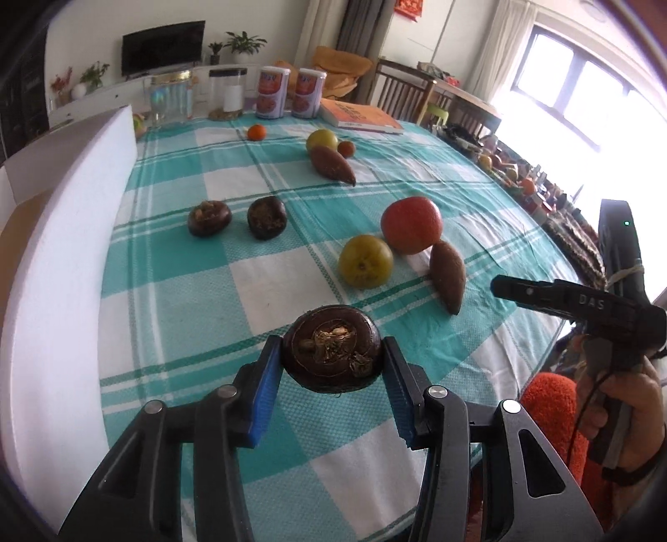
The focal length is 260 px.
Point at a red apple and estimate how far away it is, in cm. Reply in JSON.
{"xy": [411, 225], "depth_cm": 24.6}
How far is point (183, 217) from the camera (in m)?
0.247
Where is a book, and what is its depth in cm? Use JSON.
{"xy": [360, 118], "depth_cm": 53.7}
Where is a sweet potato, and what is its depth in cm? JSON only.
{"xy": [447, 276], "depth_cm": 24.4}
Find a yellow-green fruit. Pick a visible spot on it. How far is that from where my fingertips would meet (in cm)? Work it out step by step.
Where the fingertips would meet: pixel (329, 343), depth ≈ 13.1 cm
Yellow-green fruit: pixel (364, 261), depth ≈ 21.6 cm
Ahead = object depth − fingertip depth = 21.6 − 13.1 = 8.5 cm
Right of the fingertips ≈ 2.9 cm
Down from the fingertips ≈ -4.7 cm
Distance = √(ahead² + right² + down²) = √(8.5² + 2.9² + (-4.7)²) = 10.1 cm
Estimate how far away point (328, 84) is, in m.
1.555
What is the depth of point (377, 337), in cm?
11.1
